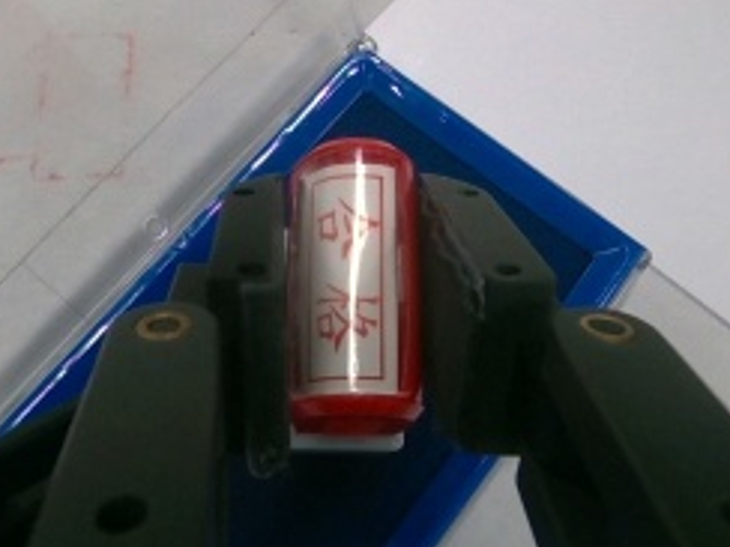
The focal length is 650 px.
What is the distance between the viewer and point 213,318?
3.17 inches

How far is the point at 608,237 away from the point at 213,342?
10.6cm

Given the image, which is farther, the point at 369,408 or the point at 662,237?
the point at 662,237

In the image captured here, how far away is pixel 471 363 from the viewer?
0.09 meters

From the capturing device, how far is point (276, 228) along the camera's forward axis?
0.319ft

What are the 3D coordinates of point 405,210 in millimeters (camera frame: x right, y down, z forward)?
(6, -10, 110)

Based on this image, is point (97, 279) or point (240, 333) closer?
point (240, 333)

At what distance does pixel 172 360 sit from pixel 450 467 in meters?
0.08

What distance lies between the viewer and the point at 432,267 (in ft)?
0.34

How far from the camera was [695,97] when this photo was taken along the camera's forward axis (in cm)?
18.6

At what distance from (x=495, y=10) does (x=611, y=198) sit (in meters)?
0.06

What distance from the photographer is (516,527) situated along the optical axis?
147 mm

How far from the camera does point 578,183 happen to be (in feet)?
0.57

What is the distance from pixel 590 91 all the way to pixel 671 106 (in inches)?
0.87

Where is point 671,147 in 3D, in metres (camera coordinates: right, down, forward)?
(0.081, -0.033, 0.180)

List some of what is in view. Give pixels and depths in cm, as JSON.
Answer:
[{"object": "blue ink pad case", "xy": [554, 228], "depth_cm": 15.4}, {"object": "red stamp", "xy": [354, 294], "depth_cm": 10.3}]

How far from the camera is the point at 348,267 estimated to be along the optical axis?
0.10m

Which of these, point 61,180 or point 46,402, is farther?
point 61,180
